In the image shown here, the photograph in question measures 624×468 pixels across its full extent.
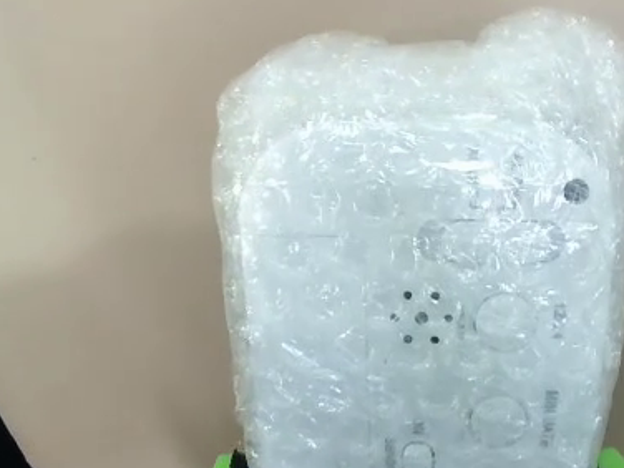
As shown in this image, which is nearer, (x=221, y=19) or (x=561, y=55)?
(x=561, y=55)

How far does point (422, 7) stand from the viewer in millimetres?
145

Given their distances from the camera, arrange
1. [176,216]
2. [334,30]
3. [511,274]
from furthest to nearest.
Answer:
[176,216], [334,30], [511,274]

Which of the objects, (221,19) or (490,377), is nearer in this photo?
(490,377)

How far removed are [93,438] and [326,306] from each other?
0.140 metres

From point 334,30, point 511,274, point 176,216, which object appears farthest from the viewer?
point 176,216

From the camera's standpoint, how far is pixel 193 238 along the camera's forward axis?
0.174 metres

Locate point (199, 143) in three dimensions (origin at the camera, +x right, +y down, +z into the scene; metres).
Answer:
(-0.032, -0.026, 0.167)

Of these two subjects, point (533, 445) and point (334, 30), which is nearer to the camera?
point (533, 445)

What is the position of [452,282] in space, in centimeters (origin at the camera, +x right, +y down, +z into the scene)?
(2.4, 0.8, 10.1)

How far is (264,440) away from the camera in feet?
0.376

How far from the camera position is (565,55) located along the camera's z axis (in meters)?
0.102

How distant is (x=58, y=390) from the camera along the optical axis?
20.0 cm

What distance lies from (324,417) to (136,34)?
121mm

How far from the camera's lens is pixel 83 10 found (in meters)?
0.168

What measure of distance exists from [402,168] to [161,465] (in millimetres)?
149

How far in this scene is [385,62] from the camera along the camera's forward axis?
0.344 feet

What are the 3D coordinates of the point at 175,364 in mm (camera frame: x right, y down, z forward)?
(-44, 40, 184)

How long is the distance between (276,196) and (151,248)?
3.37 inches

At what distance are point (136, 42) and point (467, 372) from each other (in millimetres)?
130

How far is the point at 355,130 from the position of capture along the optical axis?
0.100 metres

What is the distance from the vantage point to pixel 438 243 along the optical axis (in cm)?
10.0
